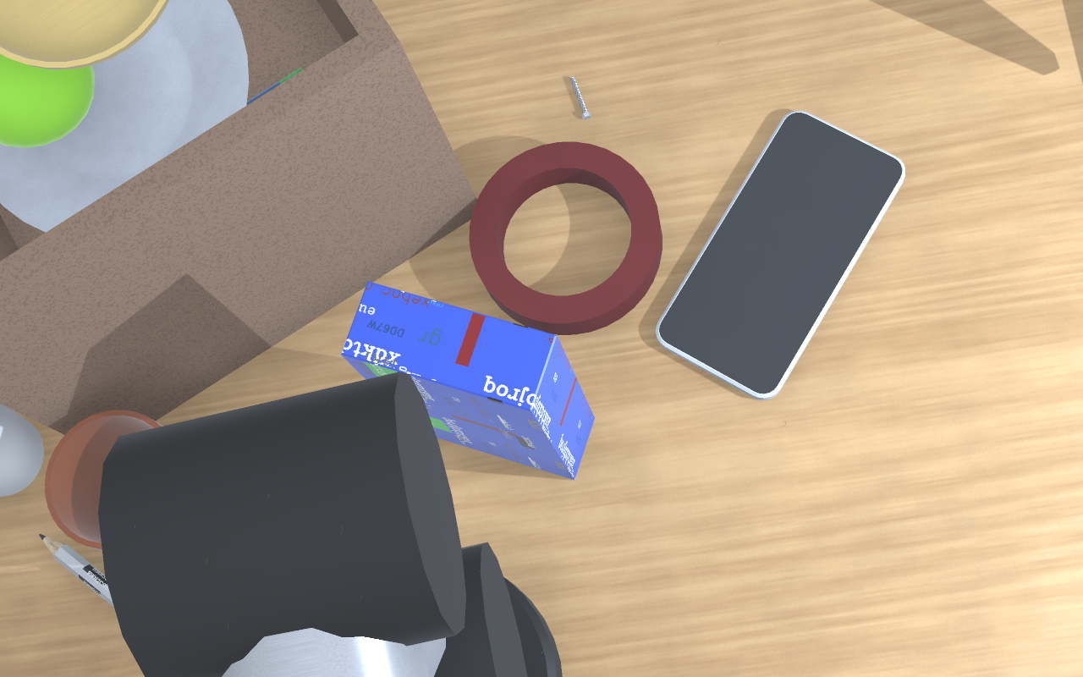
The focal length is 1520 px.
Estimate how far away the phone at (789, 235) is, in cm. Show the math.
Actual size ≈ 16.0 cm
Edges: (709, 372), (850, 133)
Apparent size = √((850 - 709)² + (372 - 133)²) = 277 px
Depth = focal length × actual size / apparent size = 1520 × 16.0 / 277 = 87.8 cm
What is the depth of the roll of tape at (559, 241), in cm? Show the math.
Actual size ≈ 10.7 cm
Edges: (484, 284), (651, 191)
Apparent size = √((651 - 484)² + (284 - 191)²) = 191 px
Depth = focal length × actual size / apparent size = 1520 × 10.7 / 191 = 85.2 cm
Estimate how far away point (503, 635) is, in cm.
70.6
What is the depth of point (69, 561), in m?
0.855
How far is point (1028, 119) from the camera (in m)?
0.859
